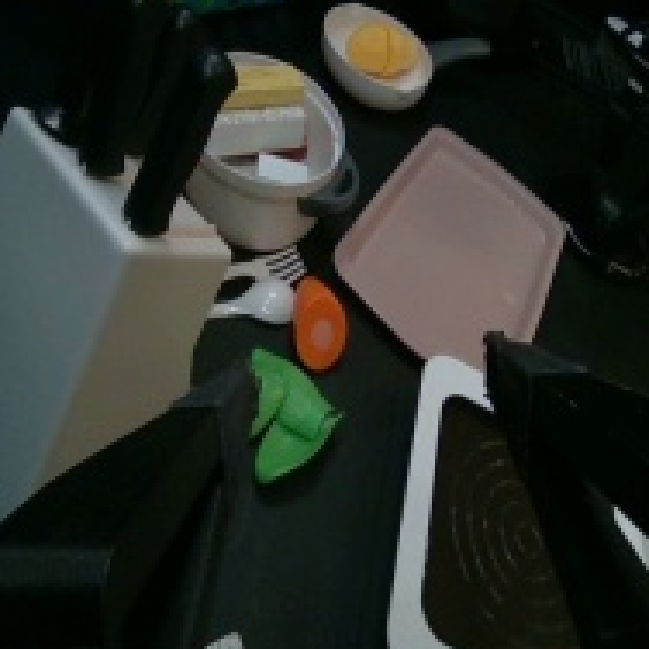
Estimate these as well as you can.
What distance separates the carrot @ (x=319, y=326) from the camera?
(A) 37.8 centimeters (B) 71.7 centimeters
A
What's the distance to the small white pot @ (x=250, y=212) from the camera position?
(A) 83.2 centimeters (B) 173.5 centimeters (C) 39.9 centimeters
C
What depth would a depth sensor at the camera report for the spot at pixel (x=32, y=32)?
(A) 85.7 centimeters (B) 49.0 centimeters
B
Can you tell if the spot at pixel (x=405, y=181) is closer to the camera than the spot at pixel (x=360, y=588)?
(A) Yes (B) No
B
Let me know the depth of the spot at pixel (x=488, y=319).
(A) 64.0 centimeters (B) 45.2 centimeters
B
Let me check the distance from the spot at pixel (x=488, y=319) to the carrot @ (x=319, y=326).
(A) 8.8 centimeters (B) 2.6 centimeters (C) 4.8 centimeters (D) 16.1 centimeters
D
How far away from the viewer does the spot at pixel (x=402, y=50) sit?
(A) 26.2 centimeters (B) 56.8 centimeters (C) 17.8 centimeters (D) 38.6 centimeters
B
